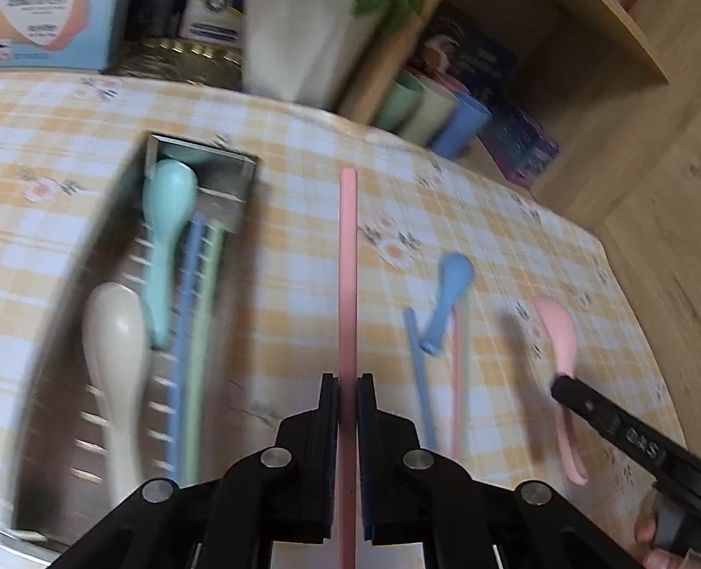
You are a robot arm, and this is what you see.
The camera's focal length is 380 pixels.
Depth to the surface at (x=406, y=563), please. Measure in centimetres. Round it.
18 cm

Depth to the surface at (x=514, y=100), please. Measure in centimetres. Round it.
70 cm

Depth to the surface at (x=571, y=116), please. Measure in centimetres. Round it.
60 cm

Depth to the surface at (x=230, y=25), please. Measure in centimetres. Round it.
53 cm

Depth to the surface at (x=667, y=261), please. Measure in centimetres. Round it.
51 cm

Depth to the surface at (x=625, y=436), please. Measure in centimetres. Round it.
14 cm

